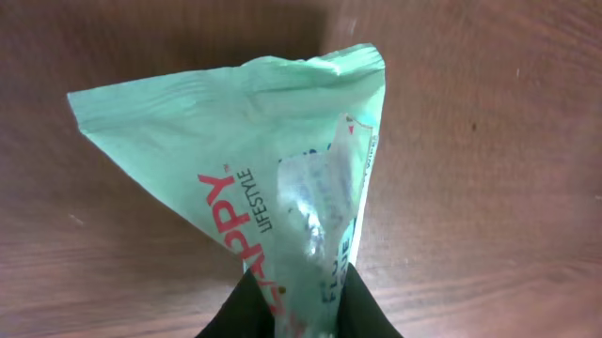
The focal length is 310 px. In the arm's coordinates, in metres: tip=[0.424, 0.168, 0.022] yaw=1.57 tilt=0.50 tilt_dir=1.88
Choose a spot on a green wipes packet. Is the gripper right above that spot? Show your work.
Green wipes packet: pixel (243, 141)
Where the gripper would land: (263, 237)
Offset right in the image ≈ -0.012 m
Offset up in the image ≈ 0.043 m
Image right, in the arm's axes = (cos(yaw), sin(yaw)) = (cos(1.57), sin(1.57)) = (0.001, 1.000)
Image up, in the arm's axes = (-sin(yaw), cos(yaw)) = (-1.000, 0.001)
Move = offset right * image right + offset up * image up = -0.012 * (0.001, 1.000) + 0.043 * (-1.000, 0.001) = (-0.043, -0.012) m
Target = tip + move = (0.424, 0.168) + (-0.043, -0.012) = (0.381, 0.156) m
Length of the move = sqrt((-0.043)^2 + (-0.012)^2) = 0.045 m
Lined up (within 0.02 m)? 0.045 >= 0.02, so no
